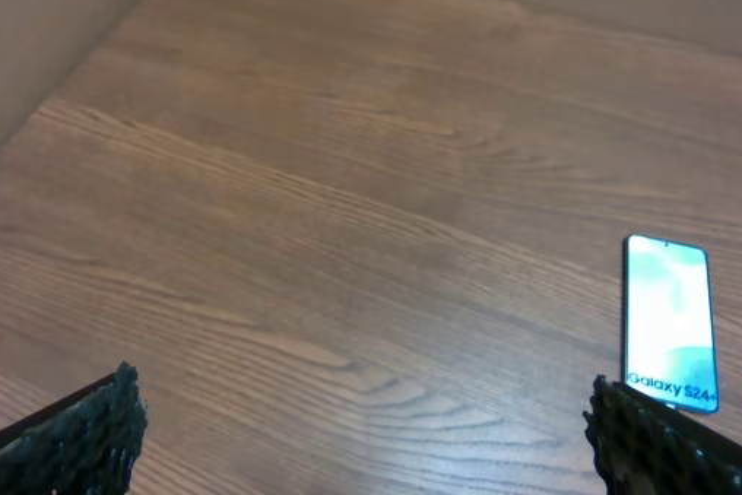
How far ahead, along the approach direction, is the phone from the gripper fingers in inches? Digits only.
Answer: 10
